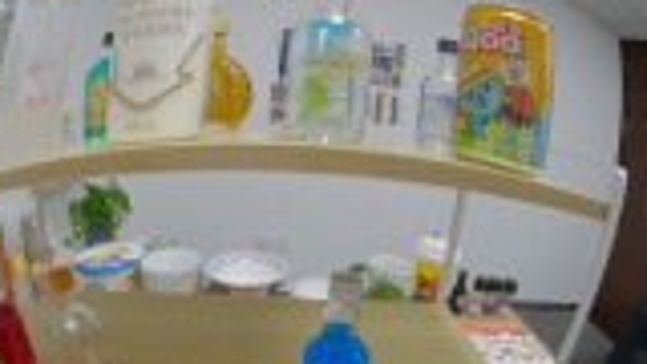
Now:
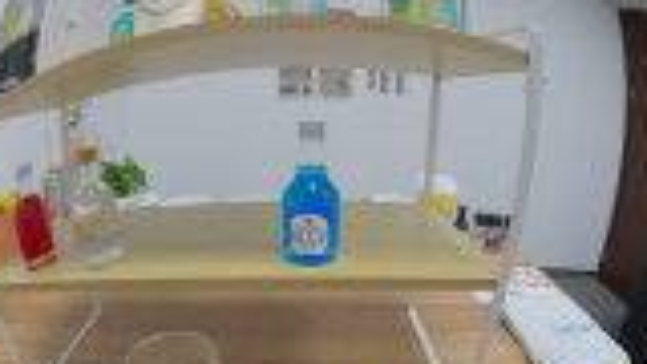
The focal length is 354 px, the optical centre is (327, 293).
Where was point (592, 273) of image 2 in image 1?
[575, 306]
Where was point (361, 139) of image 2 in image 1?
hidden
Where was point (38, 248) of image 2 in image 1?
out of view
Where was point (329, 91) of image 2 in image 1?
hidden
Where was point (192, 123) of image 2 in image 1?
hidden
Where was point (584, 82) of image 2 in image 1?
[580, 117]
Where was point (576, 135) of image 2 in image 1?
[568, 170]
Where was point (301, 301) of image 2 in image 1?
out of view
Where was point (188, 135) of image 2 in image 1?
hidden
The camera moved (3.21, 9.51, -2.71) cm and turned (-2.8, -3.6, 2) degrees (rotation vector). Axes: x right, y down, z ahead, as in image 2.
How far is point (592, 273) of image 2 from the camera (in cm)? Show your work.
Match in image 1: (575, 306)
Lens distortion: too large to triangulate
Depth by eye ~ 240.9 cm
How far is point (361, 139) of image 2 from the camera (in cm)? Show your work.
Match in image 1: hidden, so can't triangulate
Depth by eye ~ 188.3 cm
